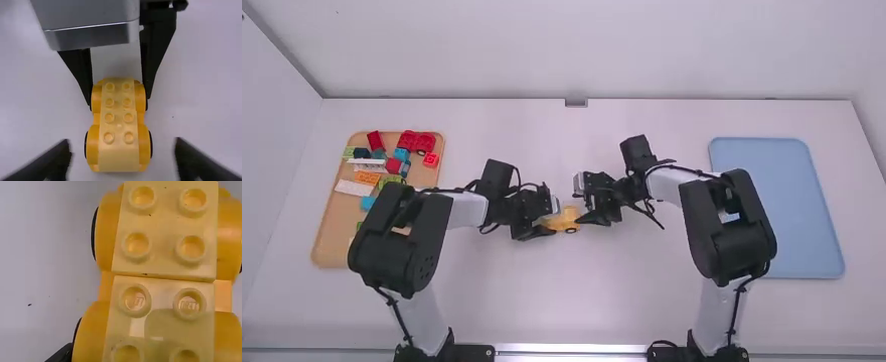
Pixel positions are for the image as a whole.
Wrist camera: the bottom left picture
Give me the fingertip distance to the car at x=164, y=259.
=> 4.2cm.
